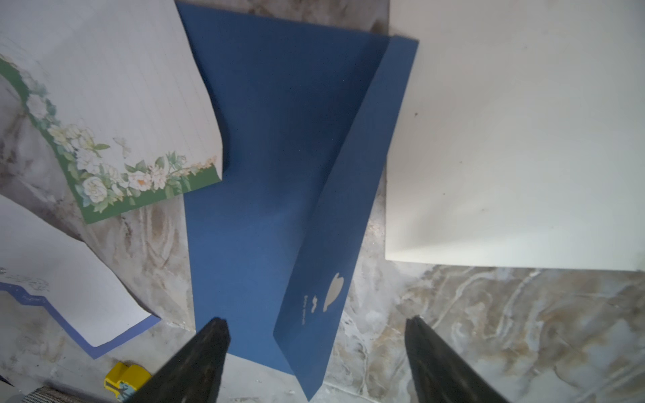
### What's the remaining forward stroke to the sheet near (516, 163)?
30mm

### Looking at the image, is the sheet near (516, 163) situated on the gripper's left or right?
Right

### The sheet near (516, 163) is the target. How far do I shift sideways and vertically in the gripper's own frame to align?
83mm right; 58mm up

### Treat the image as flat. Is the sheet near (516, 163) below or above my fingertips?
Above

